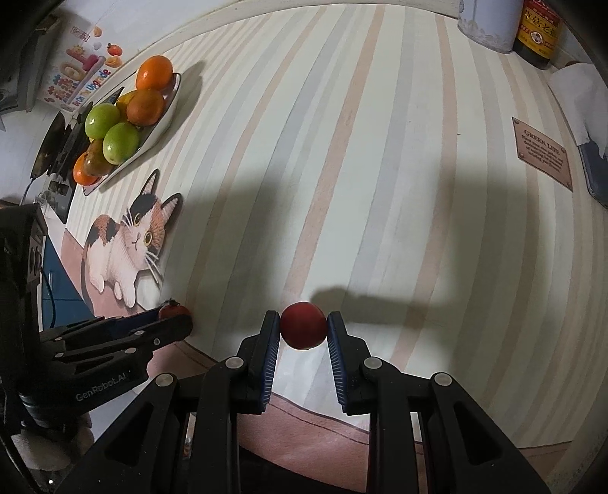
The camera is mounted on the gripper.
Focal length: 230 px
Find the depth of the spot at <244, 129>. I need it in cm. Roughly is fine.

19 cm, roughly.

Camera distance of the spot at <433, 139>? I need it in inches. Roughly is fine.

5 in from the camera.

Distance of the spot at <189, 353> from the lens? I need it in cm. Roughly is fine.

Around 18 cm.

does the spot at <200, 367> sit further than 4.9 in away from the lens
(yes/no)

yes

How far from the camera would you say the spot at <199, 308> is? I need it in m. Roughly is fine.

Roughly 0.18 m from the viewpoint.

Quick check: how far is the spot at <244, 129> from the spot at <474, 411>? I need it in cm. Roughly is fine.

Looks like 25 cm.

